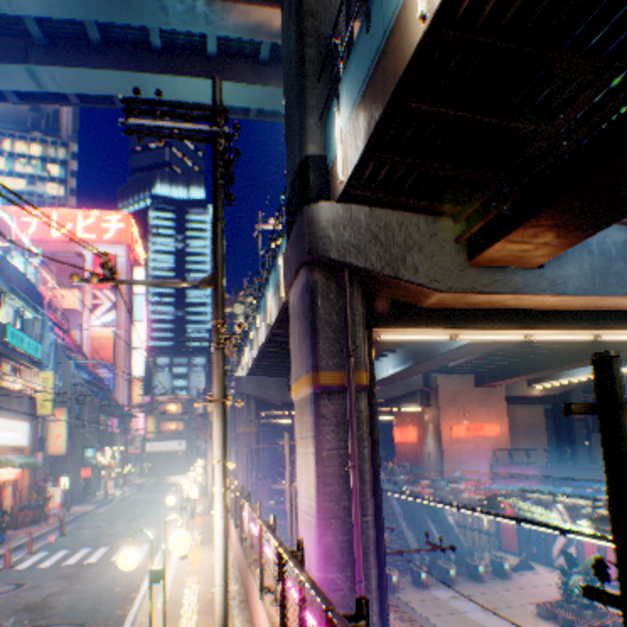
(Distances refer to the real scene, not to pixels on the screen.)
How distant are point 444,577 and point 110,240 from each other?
54.0 m

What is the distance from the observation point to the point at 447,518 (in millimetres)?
42782

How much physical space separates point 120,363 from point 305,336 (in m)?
55.8

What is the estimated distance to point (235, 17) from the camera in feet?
86.4

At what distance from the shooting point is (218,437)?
28.5 ft

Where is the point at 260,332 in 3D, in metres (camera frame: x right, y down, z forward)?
(-3.07, 1.26, 32.05)

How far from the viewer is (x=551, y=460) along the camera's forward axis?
2666 inches

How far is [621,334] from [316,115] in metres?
11.5

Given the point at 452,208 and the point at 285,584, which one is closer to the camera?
the point at 285,584

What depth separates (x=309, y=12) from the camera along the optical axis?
15764mm

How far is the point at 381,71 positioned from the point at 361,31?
72.8 inches

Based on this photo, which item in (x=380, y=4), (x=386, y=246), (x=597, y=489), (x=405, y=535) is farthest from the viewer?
(x=405, y=535)

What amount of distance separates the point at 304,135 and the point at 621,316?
10.9 m

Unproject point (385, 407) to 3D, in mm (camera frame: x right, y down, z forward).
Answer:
(6428, 8420, 47054)

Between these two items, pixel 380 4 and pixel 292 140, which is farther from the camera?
pixel 292 140

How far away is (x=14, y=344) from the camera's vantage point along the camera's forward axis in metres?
27.2

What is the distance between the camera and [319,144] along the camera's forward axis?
48.6 ft

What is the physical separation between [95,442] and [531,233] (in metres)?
38.9

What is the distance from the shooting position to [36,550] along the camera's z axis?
69.3 feet

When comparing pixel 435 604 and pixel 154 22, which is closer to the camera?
pixel 154 22

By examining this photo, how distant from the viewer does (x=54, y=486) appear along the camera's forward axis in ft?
103

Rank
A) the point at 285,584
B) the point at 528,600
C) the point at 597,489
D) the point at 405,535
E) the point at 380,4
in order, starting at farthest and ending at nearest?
the point at 405,535 > the point at 528,600 > the point at 597,489 > the point at 380,4 > the point at 285,584

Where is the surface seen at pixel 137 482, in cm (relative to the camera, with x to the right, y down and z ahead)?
(-2065, 2017, 6322)
